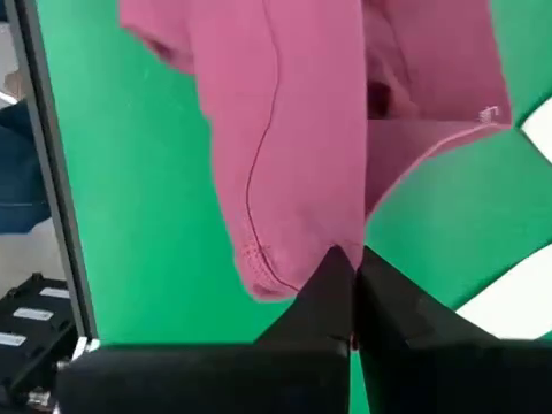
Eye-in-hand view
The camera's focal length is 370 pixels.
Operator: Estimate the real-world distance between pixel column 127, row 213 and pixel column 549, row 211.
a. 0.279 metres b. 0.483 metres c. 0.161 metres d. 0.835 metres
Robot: a
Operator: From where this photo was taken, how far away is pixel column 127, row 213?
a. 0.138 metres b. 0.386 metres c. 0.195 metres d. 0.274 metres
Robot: d
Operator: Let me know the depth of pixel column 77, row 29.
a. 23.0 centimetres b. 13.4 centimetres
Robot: a
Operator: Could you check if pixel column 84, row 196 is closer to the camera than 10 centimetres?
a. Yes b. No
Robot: b
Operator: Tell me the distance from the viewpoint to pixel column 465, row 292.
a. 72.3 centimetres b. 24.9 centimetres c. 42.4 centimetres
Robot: b
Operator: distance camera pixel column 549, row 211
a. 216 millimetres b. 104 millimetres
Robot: a
